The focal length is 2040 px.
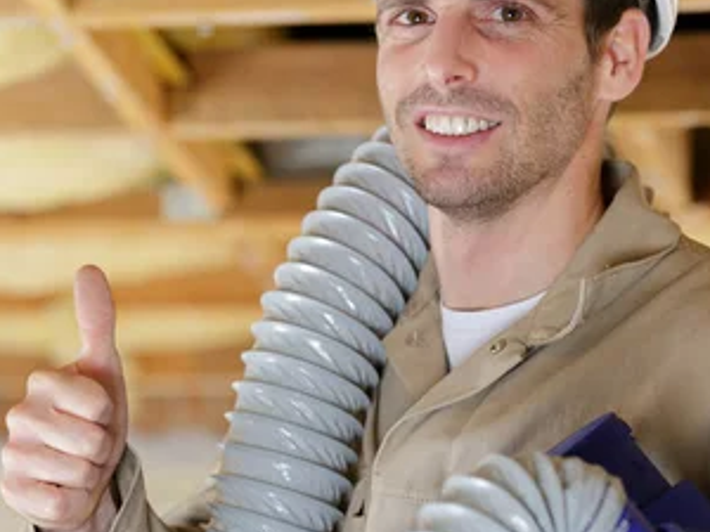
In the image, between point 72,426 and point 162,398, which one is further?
point 162,398

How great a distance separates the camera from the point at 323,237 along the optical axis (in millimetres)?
2223

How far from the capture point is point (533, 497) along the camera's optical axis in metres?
1.56

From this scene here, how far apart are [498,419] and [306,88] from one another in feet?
6.09

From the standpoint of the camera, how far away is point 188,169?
13.3 ft

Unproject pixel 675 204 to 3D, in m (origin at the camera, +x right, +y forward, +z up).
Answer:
(0.64, 4.09, 0.12)

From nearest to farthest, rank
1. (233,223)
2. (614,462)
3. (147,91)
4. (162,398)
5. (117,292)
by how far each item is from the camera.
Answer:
(614,462) < (147,91) < (233,223) < (117,292) < (162,398)

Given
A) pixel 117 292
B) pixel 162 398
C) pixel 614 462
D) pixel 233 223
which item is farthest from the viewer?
pixel 162 398

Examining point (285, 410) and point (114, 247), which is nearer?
point (285, 410)

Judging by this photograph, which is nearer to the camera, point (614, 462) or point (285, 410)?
point (614, 462)

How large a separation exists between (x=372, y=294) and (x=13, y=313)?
315 centimetres

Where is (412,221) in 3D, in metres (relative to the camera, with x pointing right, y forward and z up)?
(0.06, 2.23, 0.05)

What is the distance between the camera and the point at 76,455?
6.29ft

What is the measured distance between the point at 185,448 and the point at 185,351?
0.89 metres

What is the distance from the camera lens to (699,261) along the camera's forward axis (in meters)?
2.01

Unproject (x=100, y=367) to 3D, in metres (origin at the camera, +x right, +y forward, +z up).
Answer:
(-0.25, 1.99, -0.10)

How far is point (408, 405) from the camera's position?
7.11ft

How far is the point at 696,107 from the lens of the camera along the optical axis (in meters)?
3.54

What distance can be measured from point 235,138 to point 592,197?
1.98m

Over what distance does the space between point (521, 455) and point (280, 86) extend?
205 centimetres

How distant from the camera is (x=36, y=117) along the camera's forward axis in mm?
3822

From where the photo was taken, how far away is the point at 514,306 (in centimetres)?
207

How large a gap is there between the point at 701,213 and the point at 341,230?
6.60 ft
